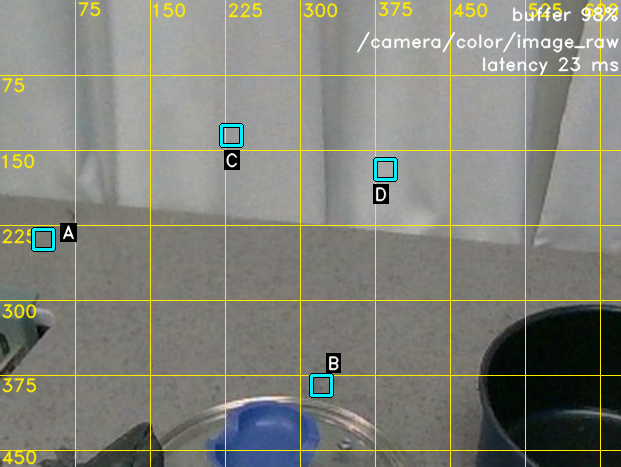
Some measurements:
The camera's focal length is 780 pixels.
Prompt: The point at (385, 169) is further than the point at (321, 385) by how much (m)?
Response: 0.179m

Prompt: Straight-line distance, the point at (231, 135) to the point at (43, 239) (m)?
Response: 0.190m

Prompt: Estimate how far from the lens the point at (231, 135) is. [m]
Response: 0.723m

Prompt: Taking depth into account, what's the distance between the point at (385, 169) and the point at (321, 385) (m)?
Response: 0.250m

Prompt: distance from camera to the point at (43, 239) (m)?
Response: 0.730m

